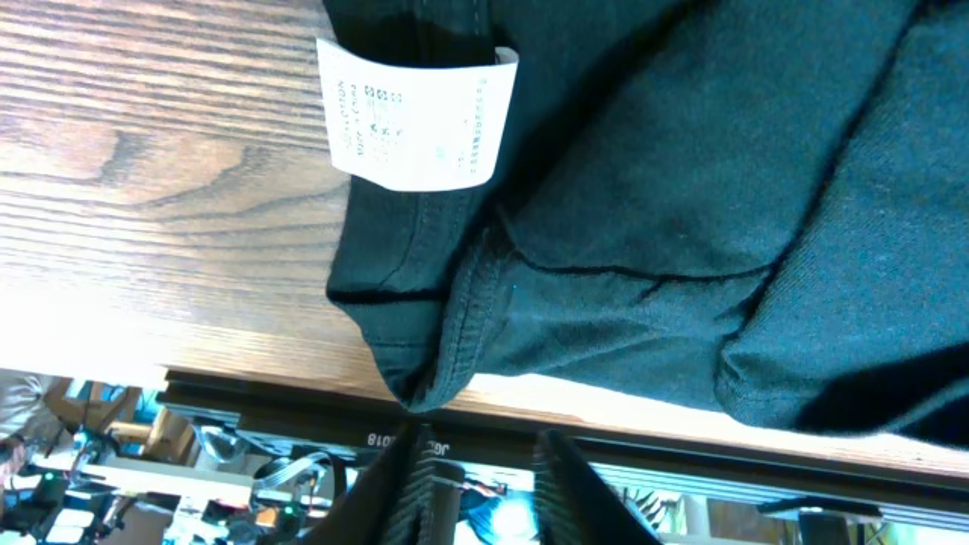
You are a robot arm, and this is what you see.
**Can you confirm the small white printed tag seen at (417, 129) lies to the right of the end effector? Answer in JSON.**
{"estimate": false}

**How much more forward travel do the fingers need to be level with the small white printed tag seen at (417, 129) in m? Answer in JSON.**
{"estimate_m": 0.021}

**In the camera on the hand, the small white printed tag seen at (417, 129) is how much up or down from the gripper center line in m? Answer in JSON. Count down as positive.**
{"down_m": -0.056}

